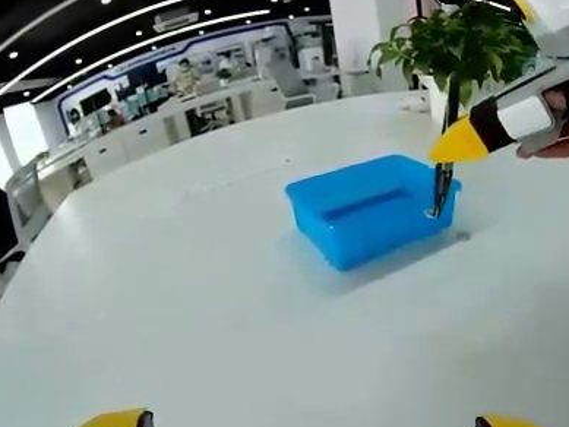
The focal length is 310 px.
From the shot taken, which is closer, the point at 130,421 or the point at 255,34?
the point at 130,421

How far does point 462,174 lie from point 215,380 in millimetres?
441

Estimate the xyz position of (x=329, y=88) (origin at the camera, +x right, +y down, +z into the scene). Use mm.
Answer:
(445, -1337, 3047)

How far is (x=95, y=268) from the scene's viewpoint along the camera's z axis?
0.408 metres

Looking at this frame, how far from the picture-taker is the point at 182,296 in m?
0.308

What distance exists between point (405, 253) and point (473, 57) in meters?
0.546

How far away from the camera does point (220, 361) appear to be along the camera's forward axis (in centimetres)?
22.4

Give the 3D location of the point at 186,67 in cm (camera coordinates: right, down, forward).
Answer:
(-168.2, -251.5, 464.7)

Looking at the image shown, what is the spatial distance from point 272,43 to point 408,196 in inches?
215.03

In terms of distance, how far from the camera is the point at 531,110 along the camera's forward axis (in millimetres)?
123

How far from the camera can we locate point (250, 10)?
14.893ft

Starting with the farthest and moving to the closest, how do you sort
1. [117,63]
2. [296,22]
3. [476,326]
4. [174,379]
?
[296,22] → [117,63] → [174,379] → [476,326]

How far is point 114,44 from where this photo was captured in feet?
13.513

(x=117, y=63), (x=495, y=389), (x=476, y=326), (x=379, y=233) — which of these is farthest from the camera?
(x=117, y=63)

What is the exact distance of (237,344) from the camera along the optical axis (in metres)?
0.237

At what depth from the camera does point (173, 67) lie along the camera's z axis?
463.6cm

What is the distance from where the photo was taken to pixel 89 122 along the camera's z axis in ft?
13.484

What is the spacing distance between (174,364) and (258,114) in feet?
8.813

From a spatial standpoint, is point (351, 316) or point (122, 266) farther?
point (122, 266)

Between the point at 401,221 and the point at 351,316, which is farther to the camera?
the point at 401,221

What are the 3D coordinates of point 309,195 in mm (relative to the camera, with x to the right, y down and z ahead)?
(29, -22, 364)

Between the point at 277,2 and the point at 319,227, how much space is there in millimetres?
5690

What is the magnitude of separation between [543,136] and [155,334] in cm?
35.3
